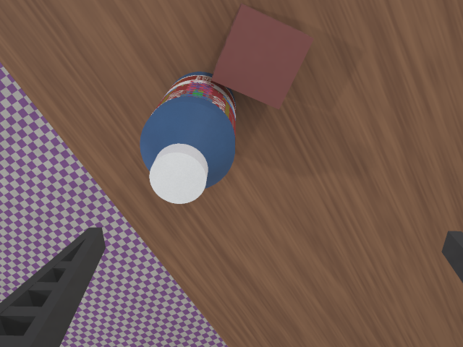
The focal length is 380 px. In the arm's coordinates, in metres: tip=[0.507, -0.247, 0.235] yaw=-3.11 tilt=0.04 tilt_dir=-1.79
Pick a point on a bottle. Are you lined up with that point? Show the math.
Bottle: pixel (189, 138)
Going straight down, the gripper lands at: (252, 97)
Offset right in the picture: about -0.037 m
Offset up in the picture: about -0.006 m
Picture right, in the arm's axes = (cos(yaw), sin(yaw)) = (cos(-3.11), sin(-3.11)) = (-1.000, -0.032)
Picture up, in the arm's axes = (-sin(yaw), cos(yaw)) = (0.032, -1.000)
Move = offset right * picture right + offset up * picture up = -0.037 * (-1.000, -0.032) + (-0.006) * (0.032, -1.000) = (0.037, 0.007) m
New position = tip + move = (0.507, -0.247) + (0.037, 0.007) = (0.544, -0.240) m
Length of the move = sqrt(0.037^2 + 0.007^2) = 0.038 m
Lined up (within 0.02 m)? 0.038 >= 0.02, so no
